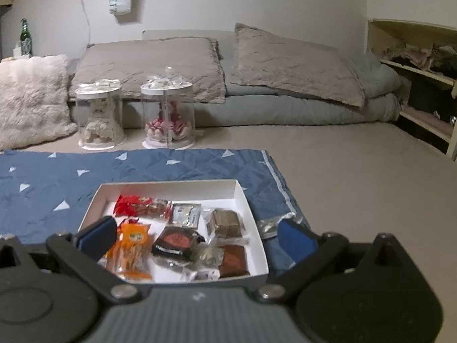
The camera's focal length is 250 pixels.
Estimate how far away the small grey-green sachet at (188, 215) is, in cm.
54.5
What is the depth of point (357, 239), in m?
0.447
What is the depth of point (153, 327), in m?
0.045
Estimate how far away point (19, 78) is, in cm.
74.5
